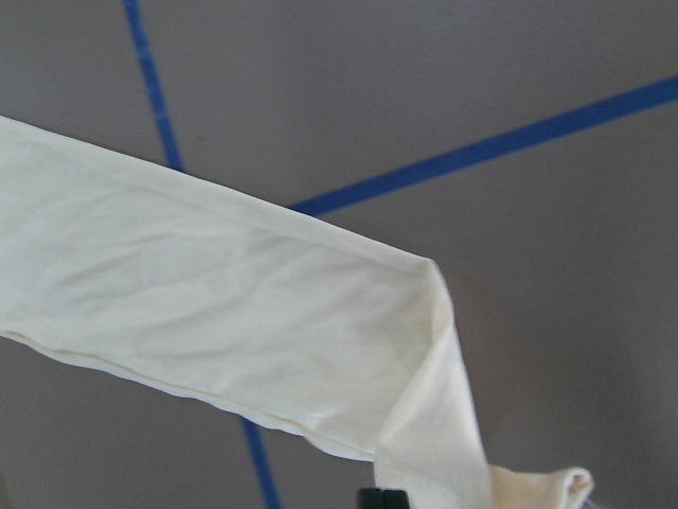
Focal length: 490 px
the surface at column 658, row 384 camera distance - 9in.
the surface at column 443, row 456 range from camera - 8in.
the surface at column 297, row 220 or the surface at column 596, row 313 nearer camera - The surface at column 596, row 313.
